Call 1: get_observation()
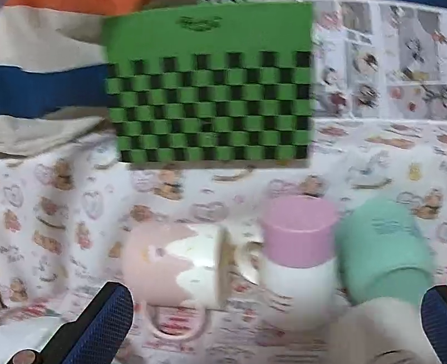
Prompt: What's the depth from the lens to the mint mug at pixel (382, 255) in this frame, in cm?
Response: 26.1

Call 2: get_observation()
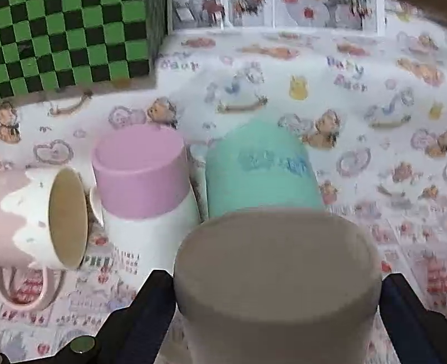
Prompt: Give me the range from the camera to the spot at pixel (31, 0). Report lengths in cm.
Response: 17.4

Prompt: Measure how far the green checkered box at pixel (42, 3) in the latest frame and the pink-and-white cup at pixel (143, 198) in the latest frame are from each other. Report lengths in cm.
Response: 14.5

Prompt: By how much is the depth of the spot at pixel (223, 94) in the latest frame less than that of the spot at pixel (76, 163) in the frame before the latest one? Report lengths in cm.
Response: 9.6

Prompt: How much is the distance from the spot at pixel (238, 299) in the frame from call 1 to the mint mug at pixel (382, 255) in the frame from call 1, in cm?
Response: 15.4

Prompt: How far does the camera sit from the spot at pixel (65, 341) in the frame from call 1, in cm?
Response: 7.8

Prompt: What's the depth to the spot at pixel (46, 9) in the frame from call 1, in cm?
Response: 29.9

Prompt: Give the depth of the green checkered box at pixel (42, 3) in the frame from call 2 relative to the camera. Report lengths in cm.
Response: 17.7

